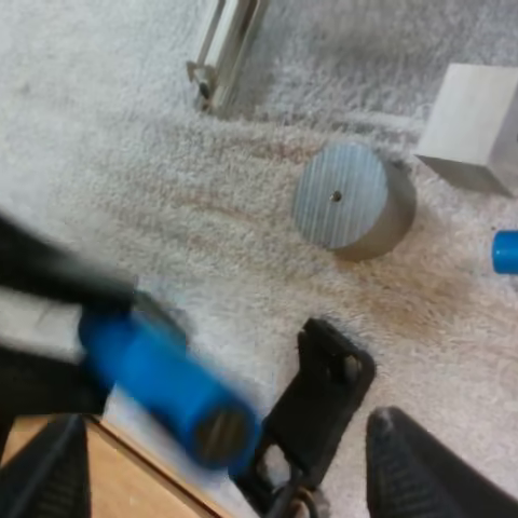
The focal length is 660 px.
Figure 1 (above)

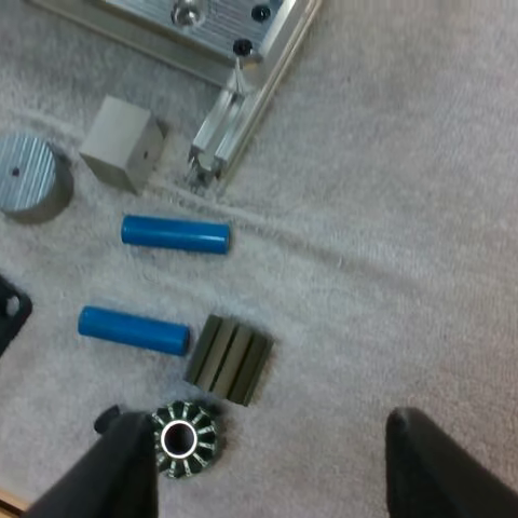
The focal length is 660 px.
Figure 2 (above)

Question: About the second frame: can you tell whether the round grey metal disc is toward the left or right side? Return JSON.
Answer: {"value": "left"}

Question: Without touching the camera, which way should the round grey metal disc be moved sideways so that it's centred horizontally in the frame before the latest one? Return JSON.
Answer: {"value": "left"}

